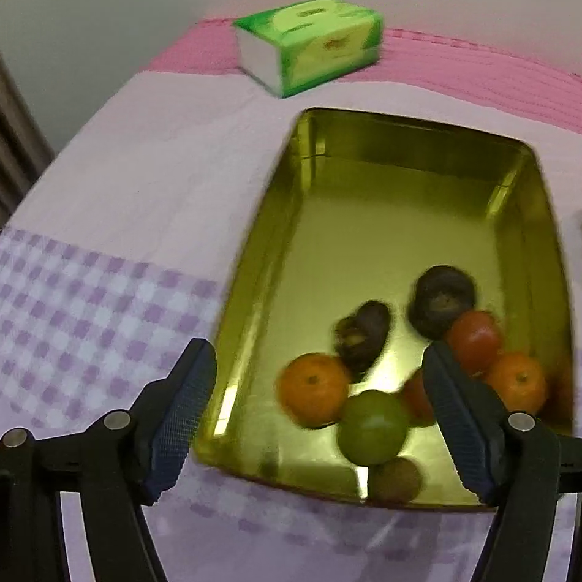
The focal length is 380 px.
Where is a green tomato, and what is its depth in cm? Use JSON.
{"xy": [375, 420], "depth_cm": 15.1}
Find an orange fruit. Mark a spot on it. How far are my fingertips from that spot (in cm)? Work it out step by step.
Where the fingertips would meet: pixel (316, 342), depth: about 13.1 cm
Orange fruit: pixel (313, 385), depth: about 16.8 cm
Forward = object depth - fingertip depth = 16.8 - 13.1 = 3.7 cm
Right of the fingertips: about -0.1 cm
Down from the fingertips: about 3.1 cm
Total distance = sqrt(forward^2 + right^2 + down^2) = sqrt(3.7^2 + (-0.1)^2 + 3.1^2) = 4.8 cm
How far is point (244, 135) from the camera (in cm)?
31.4
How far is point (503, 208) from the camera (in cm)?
26.1
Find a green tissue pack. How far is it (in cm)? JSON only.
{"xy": [296, 47], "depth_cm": 30.9}
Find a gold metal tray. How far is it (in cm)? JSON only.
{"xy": [371, 199], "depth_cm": 26.7}
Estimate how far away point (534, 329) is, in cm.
19.8
